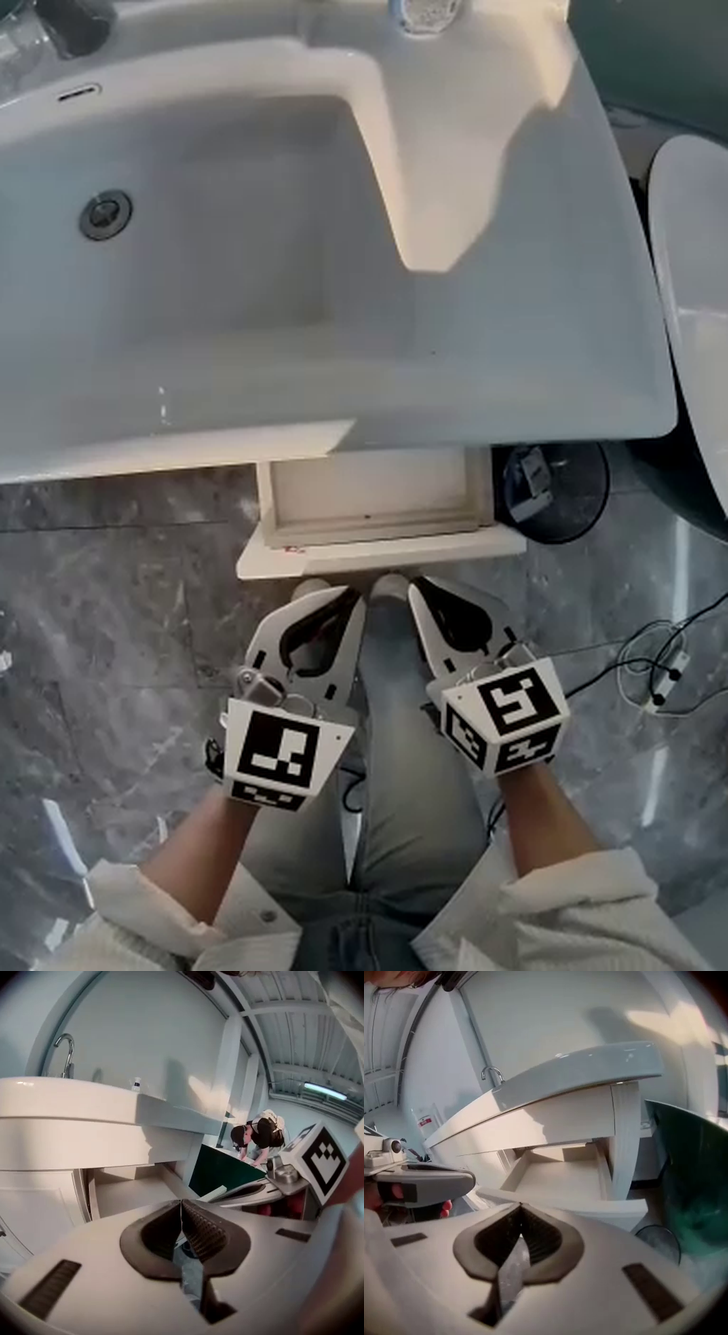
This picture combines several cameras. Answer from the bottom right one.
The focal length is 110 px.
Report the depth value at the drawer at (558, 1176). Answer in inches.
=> ~12.6 inches
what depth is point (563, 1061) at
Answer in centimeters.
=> ~11.9 centimeters
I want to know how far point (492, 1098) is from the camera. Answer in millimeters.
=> ~173 millimeters
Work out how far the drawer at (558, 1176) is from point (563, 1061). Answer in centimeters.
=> ~27.7 centimeters
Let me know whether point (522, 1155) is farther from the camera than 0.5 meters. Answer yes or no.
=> No
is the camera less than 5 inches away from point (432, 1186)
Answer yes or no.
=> Yes
